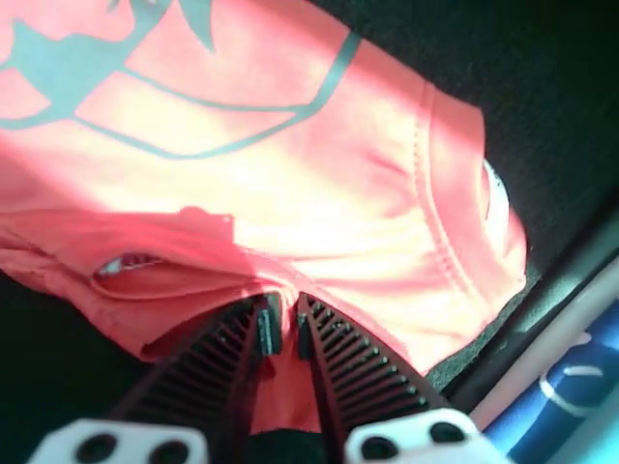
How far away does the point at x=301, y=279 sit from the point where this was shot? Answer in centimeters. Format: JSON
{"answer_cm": 13.6}
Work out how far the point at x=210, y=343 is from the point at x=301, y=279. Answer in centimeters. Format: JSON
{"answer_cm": 4.0}
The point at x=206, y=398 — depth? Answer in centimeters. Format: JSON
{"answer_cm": 8.8}
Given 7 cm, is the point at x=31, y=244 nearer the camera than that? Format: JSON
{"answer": false}
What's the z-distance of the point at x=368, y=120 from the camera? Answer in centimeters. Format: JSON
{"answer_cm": 12.3}
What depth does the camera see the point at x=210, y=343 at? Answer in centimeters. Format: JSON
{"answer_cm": 10.4}
